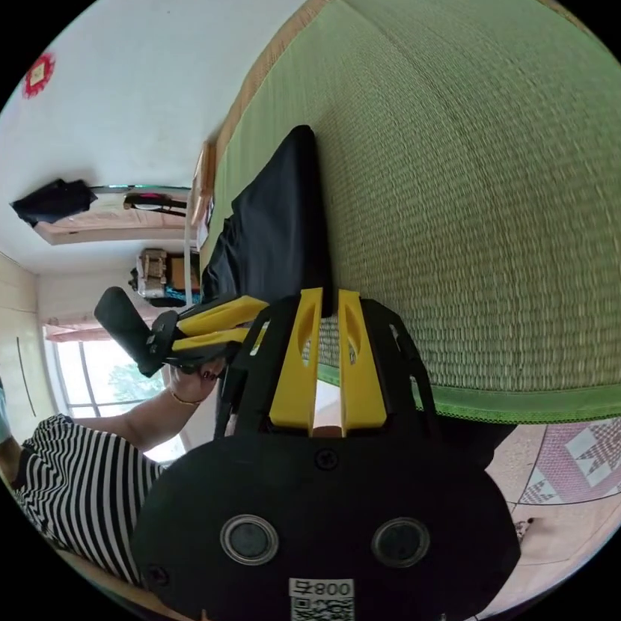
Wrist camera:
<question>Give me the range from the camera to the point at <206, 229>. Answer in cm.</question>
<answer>Close to 93.8 cm.</answer>
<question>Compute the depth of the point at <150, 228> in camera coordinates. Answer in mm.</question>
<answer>Maybe 1879 mm.</answer>
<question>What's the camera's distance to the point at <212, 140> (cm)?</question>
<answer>Close to 85.7 cm.</answer>
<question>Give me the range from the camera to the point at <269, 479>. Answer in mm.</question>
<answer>Estimated at 43 mm.</answer>
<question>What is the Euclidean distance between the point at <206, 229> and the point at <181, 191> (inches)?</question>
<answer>That's roughly 27.8 in.</answer>
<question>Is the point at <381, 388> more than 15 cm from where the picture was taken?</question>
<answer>no</answer>
